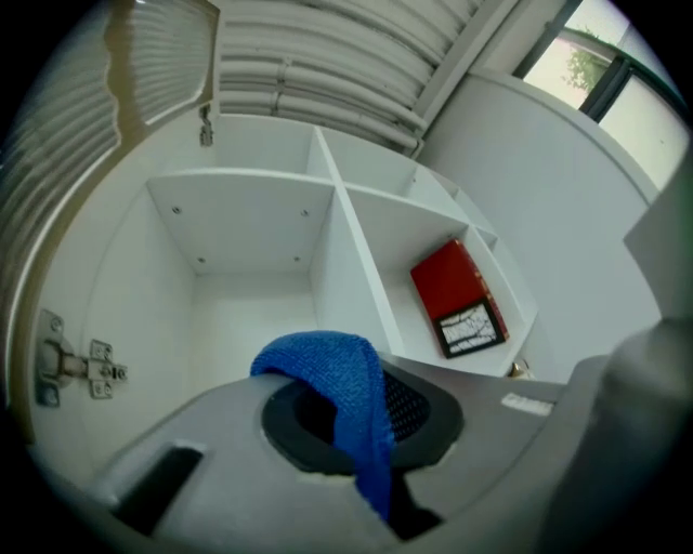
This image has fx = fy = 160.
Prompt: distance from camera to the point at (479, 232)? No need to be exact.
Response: Its depth is about 45 centimetres.

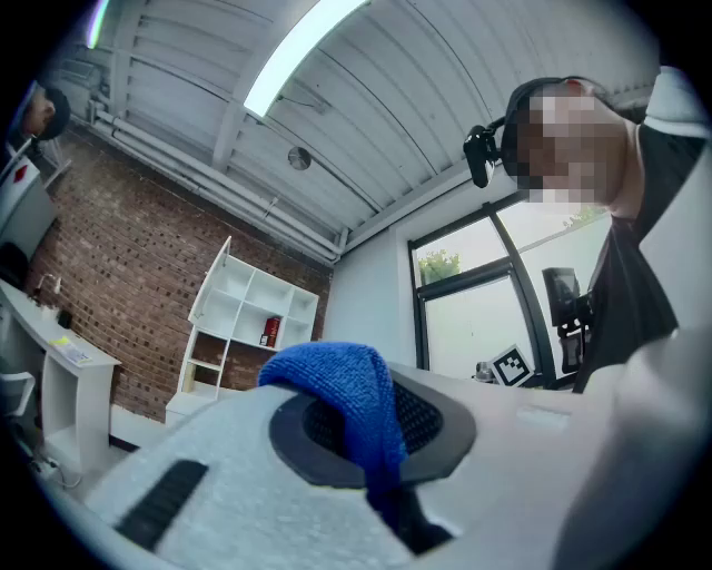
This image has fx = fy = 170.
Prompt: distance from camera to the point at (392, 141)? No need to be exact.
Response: Its depth is about 123 centimetres.

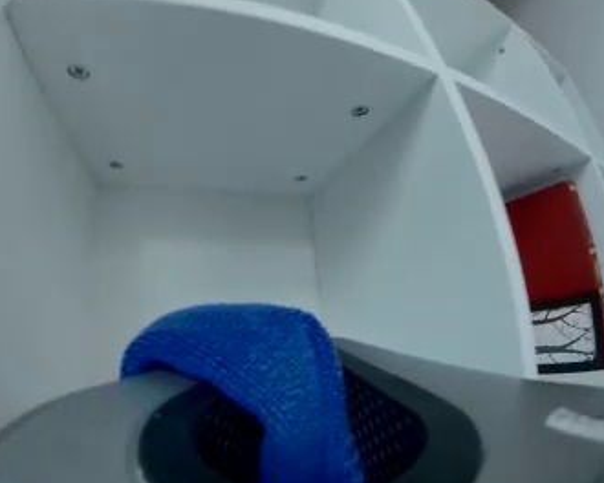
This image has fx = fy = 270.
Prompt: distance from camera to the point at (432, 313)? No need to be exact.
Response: Its depth is about 19 centimetres.

